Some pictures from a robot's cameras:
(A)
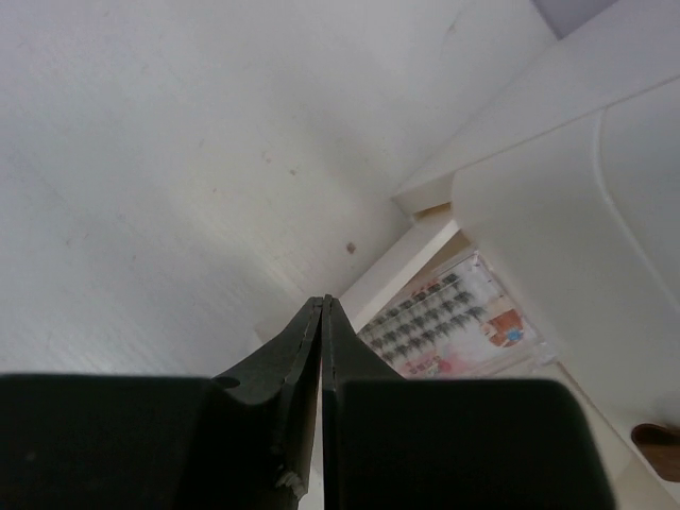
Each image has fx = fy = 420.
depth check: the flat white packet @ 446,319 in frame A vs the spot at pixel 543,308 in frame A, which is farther The flat white packet @ 446,319 in frame A.
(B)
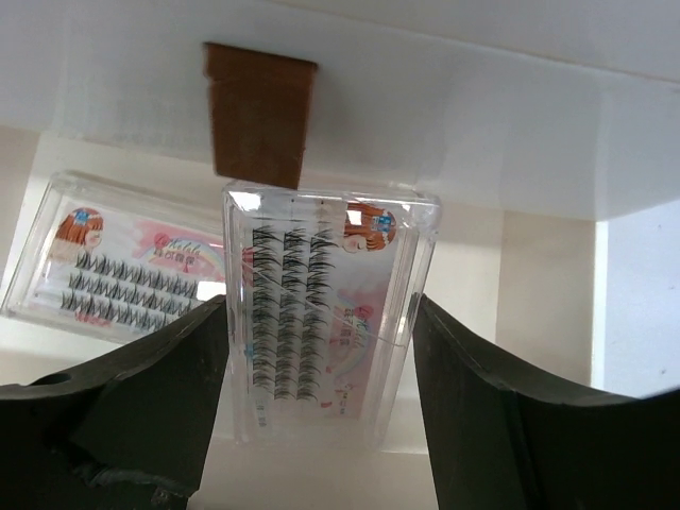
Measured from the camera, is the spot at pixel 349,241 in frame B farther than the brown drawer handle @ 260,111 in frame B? Yes.
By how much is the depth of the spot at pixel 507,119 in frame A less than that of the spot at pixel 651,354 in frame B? 34mm.
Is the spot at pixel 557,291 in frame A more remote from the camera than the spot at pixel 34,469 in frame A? Yes.
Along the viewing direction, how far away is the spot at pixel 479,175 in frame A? 162mm.
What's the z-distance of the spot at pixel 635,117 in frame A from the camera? 98mm.
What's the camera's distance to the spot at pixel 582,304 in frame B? 150mm.
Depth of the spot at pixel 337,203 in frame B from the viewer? 117mm.
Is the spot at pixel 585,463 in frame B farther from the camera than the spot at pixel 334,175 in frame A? No.
